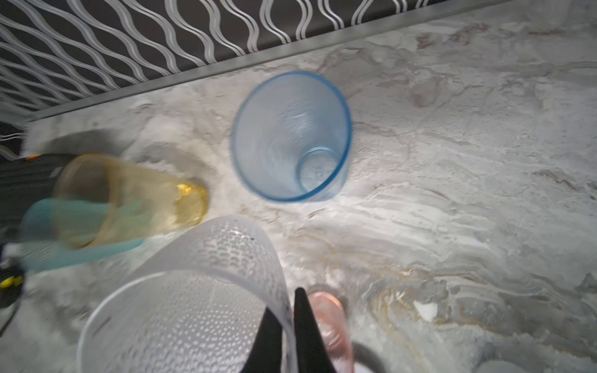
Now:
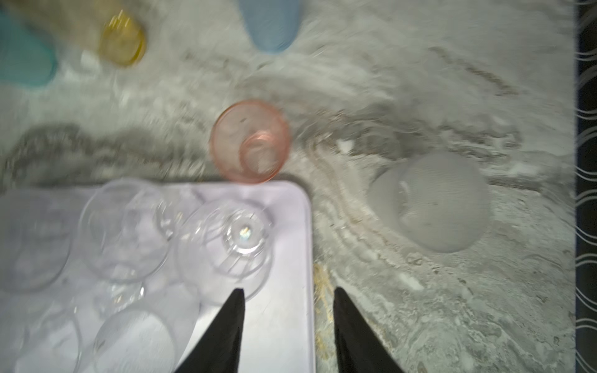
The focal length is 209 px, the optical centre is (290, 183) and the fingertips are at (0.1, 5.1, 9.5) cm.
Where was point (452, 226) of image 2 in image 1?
out of view
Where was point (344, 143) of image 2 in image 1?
[424, 306]
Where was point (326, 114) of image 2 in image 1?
[395, 268]
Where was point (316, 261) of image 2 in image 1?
out of view
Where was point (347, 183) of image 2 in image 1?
[436, 363]
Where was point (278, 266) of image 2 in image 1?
out of view
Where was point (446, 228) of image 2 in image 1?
out of view
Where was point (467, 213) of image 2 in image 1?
out of view
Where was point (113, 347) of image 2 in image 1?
out of view
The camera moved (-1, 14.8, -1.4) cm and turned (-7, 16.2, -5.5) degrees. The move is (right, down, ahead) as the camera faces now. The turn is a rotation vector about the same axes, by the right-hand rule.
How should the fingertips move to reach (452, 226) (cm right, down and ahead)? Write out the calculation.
Match in image 1: out of view, so can't triangulate
Estimated depth ≈ 16.8 cm
Right of the camera ≈ 13.1 cm
Down from the camera ≈ 3.2 cm
From the fingertips = (right, down, depth) - fingertips = (13.1, 3.2, 16.8) - (0.1, 5.1, 9.5) = (13.0, -1.9, 7.3) cm
Between the fingers? no
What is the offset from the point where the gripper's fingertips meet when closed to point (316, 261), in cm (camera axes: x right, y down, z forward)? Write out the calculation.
Match in image 1: out of view, so can't triangulate
Estimated depth ≈ 26.3 cm
Right of the camera ≈ 3.3 cm
Down from the camera ≈ 9.2 cm
From the fingertips = (right, down, depth) - fingertips = (3.3, 9.2, 26.3) - (0.1, 5.1, 9.5) = (3.2, 4.1, 16.8) cm
Between the fingers? no
